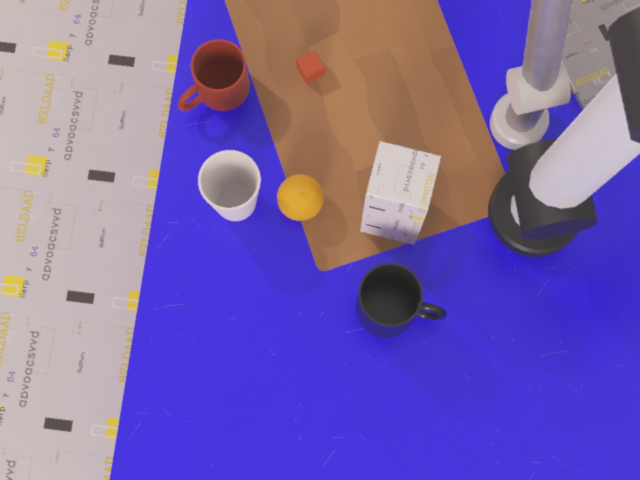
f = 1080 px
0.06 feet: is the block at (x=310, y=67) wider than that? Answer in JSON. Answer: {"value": true}
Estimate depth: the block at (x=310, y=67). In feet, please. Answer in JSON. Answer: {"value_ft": 4.9}
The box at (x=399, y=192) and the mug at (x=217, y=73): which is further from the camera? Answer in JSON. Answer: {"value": "mug"}
